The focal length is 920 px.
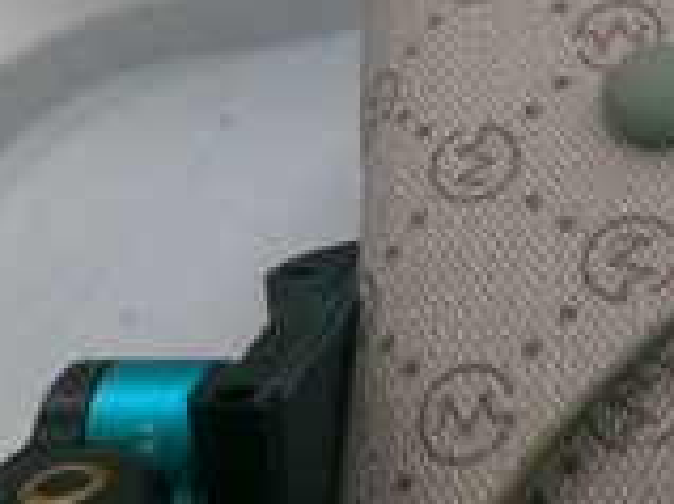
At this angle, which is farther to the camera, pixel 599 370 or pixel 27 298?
pixel 27 298

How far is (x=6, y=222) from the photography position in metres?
0.206

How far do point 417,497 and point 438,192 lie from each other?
0.084ft

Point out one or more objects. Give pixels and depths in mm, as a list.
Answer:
- key pouch (608,218): 72 mm

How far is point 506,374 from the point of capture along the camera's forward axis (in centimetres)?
7.0

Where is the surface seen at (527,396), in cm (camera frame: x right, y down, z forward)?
(1.5, 1.1, 6.9)

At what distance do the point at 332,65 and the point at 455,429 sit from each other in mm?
157

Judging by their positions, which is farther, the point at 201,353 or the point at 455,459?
the point at 201,353

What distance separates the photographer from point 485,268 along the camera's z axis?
0.244 feet

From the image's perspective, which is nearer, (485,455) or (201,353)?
(485,455)

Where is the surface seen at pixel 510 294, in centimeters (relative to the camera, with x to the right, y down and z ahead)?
(1.4, 0.3, 7.3)

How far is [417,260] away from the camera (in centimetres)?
7.8

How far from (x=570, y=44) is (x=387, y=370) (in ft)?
0.108

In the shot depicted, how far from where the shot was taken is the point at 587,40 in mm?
80

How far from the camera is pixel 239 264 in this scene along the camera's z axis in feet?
0.615

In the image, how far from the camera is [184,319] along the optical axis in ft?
0.600

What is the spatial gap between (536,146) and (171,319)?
0.118 meters

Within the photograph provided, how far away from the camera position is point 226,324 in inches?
7.08
